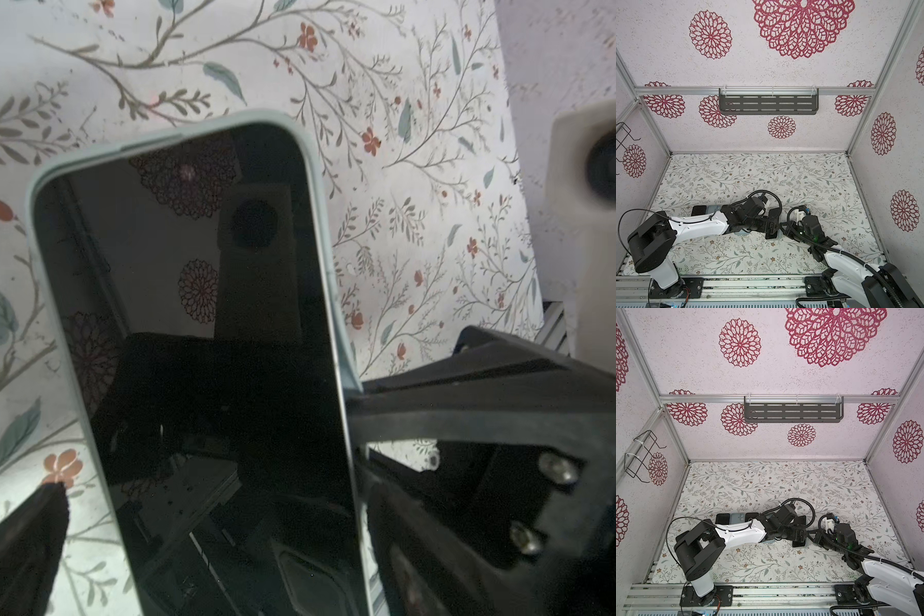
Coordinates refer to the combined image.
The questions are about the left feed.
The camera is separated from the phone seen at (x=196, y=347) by 9.2 cm.
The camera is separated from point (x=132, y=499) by 9.7 cm.
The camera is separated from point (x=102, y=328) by 8.7 cm.
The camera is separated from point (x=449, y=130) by 34.2 cm.
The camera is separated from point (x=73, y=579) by 11.7 cm.
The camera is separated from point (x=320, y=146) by 22.2 cm.
